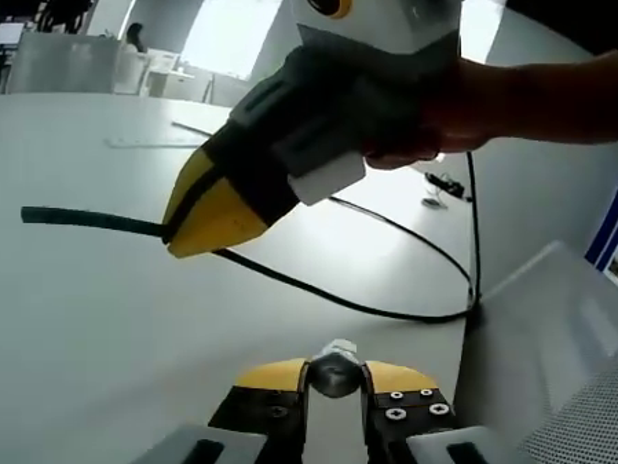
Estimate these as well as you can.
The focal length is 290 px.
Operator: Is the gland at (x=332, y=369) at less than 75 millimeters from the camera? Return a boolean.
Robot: false
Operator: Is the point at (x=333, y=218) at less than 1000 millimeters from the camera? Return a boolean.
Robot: true
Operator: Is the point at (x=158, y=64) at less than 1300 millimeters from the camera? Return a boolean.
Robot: false
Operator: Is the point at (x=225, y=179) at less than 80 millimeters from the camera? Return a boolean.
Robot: false
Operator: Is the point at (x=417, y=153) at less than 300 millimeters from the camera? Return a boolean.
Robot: true
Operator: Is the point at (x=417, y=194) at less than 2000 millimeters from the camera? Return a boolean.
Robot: true
